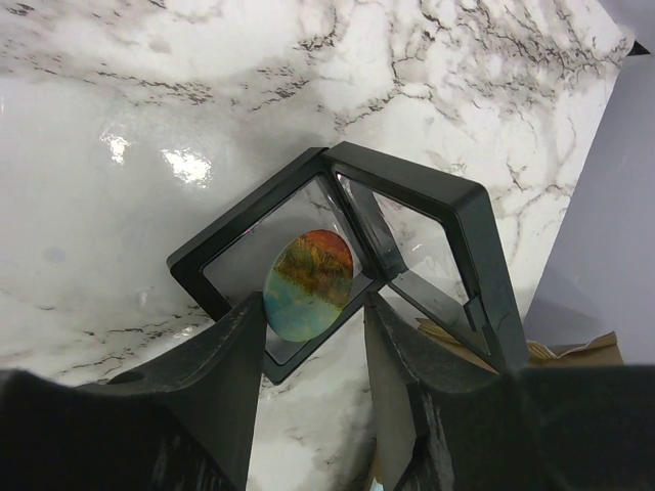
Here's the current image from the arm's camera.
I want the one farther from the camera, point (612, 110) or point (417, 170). point (612, 110)
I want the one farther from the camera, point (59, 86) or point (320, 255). point (320, 255)
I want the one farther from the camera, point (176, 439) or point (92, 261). point (92, 261)
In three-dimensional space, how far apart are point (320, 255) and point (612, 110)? about 29.3 cm
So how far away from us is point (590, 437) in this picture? about 3.0 cm
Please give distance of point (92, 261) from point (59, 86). about 5.0 cm
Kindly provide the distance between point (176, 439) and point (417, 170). about 8.2 cm
